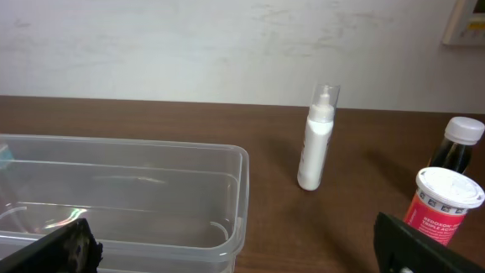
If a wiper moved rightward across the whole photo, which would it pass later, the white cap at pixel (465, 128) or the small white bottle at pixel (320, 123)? the white cap
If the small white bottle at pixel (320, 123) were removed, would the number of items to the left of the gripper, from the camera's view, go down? no
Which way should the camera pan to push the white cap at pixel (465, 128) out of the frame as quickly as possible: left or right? left
